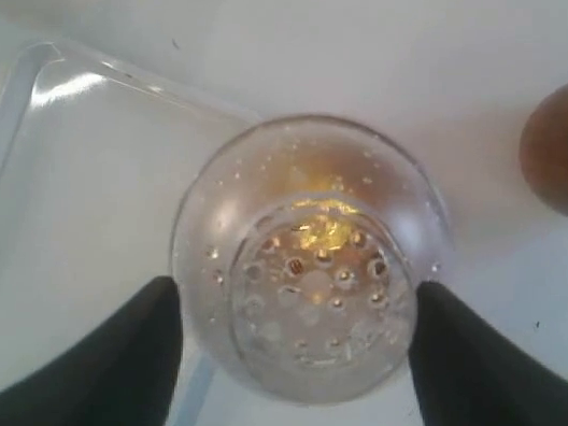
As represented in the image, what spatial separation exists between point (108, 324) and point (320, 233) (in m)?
0.060

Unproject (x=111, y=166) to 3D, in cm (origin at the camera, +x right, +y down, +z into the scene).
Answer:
(-11.1, -3.0, 34.4)

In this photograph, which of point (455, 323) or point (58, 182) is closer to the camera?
point (455, 323)

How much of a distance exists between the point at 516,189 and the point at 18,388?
0.975 feet

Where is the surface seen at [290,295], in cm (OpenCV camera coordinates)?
(0.2, 2.2, 14.1)

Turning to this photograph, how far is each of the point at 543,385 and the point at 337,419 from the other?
275 mm

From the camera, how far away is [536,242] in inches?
12.34

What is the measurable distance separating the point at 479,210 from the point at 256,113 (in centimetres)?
14.8

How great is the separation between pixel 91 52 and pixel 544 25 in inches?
10.96

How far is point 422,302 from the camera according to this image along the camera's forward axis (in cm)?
11.3

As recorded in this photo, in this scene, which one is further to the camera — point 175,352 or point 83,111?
point 83,111

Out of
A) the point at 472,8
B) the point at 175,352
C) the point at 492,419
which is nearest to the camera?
the point at 492,419

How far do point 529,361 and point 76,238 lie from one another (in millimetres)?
314

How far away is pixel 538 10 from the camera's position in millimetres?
307

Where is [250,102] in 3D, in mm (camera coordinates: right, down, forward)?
(-21, -69, 333)

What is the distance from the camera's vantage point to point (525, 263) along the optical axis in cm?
31.5

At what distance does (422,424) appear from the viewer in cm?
32.7

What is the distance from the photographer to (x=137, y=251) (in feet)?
1.127

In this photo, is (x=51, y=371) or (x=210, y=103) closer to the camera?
(x=51, y=371)

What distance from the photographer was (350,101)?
1.066 feet

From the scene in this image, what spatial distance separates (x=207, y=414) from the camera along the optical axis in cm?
34.3

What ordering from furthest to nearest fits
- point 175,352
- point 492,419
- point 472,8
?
point 472,8
point 175,352
point 492,419

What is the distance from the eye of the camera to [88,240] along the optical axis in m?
0.348
